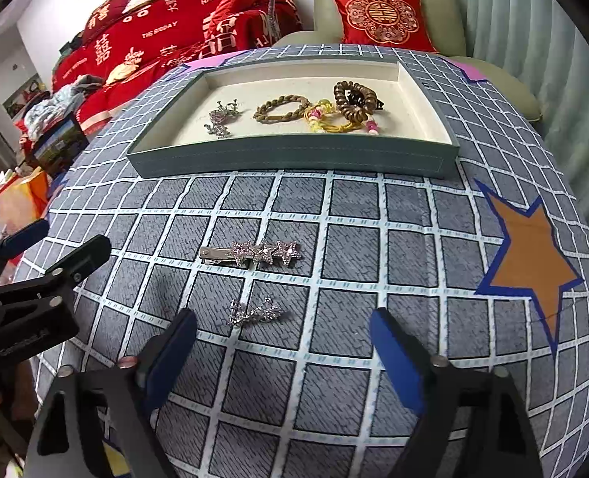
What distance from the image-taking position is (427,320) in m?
0.12

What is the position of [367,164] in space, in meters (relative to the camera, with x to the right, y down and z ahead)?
(0.056, -0.057, 0.175)

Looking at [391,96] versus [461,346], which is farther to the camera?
[391,96]

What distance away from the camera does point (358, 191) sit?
0.17m

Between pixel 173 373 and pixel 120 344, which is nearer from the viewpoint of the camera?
pixel 173 373

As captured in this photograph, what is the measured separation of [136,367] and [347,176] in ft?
0.58

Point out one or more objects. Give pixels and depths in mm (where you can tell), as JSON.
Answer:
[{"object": "braided bracelet", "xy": [283, 108]}, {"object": "orange star", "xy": [528, 265]}, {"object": "tray", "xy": [293, 157], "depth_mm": 179}, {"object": "checked table", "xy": [349, 221], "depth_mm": 158}, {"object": "yellow bead string", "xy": [329, 119]}, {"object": "star clip", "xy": [247, 253], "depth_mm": 149}]

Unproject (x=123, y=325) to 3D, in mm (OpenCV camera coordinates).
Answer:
(-121, 61, 135)

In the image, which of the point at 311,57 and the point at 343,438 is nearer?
the point at 343,438

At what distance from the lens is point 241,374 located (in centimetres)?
11.5

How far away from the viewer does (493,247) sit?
0.14 meters

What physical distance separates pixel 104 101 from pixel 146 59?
488 millimetres

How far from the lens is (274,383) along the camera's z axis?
0.366ft

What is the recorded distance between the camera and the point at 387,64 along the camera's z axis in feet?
0.84

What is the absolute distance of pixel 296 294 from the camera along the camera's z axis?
13.7 centimetres

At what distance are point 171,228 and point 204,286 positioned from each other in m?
0.06

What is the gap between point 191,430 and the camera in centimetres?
9.7

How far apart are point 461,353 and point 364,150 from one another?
5.81 inches
